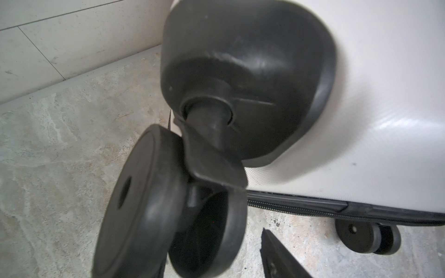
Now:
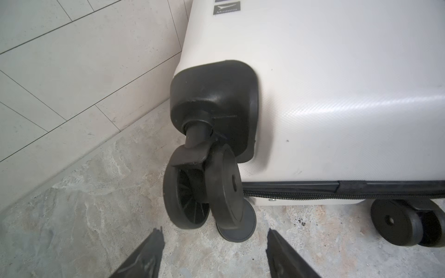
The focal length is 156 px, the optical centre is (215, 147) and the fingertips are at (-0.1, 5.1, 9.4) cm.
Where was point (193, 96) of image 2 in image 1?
[219, 50]
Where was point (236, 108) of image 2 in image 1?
[284, 92]
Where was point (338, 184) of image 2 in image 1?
[347, 205]
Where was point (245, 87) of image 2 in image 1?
[314, 60]
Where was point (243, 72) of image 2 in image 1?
[313, 32]
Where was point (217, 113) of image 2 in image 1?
[246, 92]
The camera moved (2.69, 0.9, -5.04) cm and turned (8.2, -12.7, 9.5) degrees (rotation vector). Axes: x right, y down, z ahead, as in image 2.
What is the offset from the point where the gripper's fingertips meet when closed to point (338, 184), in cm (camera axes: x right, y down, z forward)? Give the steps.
In image 1: (347, 205)
Lens distortion: small
Corrected for the turn = (347, 205) rotated by (-8.2, 12.7, -9.5) degrees = (449, 218)
Parallax in x = 449 − 338 = 111 px
Pixels from centre = 449 − 215 = 234 px
Depth = (focal length × move right − pixels from centre × move ahead) / parallax = (156 × 2.69 − 234 × (-5.04)) / 111 = (419.64 − (-1179.36)) / 111 = 1599 / 111 = 14.4 cm
Right of the camera ≈ 11.5 cm
Down from the camera ≈ 3.2 cm
From the fingertips = (right, down, depth) − fingertips = (11.5, 3.2, 14.4) − (-0.1, 5.1, 9.4) = (11.6, -1.9, 5.0) cm
Between the fingers? no
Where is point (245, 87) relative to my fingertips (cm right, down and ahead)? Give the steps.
In image 1: (314, 60)
Lens distortion: small
Corrected for the turn = (314, 60) rotated by (-8.2, 12.7, -9.5) degrees = (343, 57)
Parallax in x = 343 − 245 = 98 px
Pixels from centre = 343 − 215 = 128 px
Depth = (focal length × move right − pixels from centre × move ahead) / parallax = (156 × 2.69 − 128 × (-5.04)) / 98 = (419.64 − (-645.12)) / 98 = 1064.76 / 98 = 10.9 cm
Right of the camera ≈ 2.1 cm
Down from the camera ≈ -3.9 cm
From the fingertips = (right, down, depth) − fingertips = (2.1, -3.9, 10.9) − (-0.1, 5.1, 9.4) = (2.2, -9.0, 1.5) cm
Between the fingers? no
